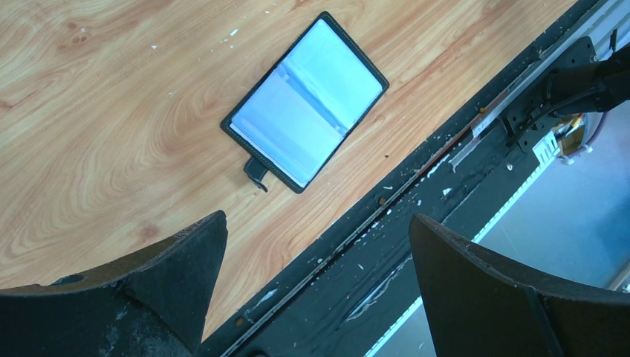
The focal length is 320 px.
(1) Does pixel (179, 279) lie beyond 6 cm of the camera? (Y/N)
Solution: Y
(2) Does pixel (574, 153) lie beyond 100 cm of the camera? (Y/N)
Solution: N
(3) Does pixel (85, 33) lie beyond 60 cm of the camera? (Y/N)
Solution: N
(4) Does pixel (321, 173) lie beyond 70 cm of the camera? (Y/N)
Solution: N
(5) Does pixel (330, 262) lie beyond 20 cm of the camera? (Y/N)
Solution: Y
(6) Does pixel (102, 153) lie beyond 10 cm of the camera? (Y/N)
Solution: Y
